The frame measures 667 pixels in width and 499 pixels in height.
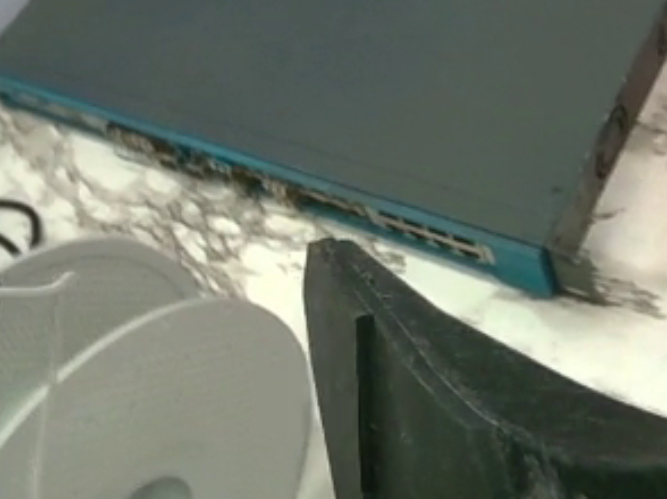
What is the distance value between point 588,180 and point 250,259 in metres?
0.19

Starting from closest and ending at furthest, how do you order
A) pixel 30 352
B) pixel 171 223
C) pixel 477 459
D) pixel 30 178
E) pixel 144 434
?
1. pixel 477 459
2. pixel 144 434
3. pixel 30 352
4. pixel 171 223
5. pixel 30 178

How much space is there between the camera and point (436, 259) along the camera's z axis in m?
0.48

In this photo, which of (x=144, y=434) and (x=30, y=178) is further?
(x=30, y=178)

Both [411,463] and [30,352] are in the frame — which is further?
[30,352]

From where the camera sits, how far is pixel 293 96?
0.51 meters

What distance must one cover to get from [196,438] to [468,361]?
10.43 inches

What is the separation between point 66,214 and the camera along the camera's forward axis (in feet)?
1.92

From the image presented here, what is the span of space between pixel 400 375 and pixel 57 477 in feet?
0.74

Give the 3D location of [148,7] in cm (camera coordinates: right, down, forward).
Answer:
(-12.8, -16.7, 59.6)

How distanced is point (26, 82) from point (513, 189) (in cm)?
35.5

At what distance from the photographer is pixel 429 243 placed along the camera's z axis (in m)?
0.47

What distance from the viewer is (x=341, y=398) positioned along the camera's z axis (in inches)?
4.95

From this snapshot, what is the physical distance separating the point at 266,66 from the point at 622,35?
19.5cm

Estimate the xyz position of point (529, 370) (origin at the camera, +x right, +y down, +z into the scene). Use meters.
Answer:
(0.019, 0.012, 0.095)

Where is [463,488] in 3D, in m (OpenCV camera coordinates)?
(0.010, 0.018, 0.073)

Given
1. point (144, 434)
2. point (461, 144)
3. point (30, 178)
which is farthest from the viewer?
point (30, 178)

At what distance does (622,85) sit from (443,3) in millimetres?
114

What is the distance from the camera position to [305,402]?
0.40 m

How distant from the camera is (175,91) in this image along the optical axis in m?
0.55

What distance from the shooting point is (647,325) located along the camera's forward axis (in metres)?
0.43

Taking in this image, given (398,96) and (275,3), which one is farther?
(275,3)

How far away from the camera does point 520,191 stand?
0.43 m
